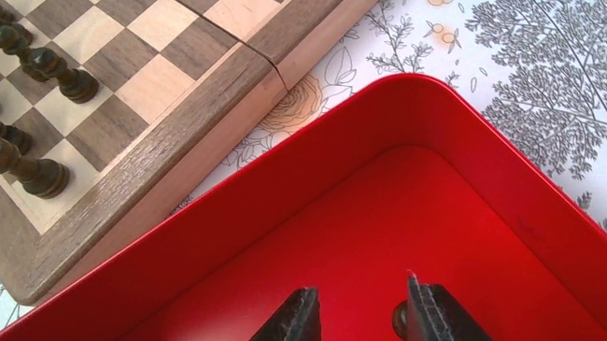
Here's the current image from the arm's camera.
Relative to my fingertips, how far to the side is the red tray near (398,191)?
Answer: 0.5 inches right
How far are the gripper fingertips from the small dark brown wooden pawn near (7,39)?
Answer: 8.4 inches
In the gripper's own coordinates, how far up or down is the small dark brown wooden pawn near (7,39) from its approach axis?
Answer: 1.8 inches up
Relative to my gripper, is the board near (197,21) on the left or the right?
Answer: left
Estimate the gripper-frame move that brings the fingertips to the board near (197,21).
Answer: 3.6 inches left / 2.0 inches up / 5.7 inches forward
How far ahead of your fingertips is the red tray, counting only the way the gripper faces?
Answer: 3.4 inches
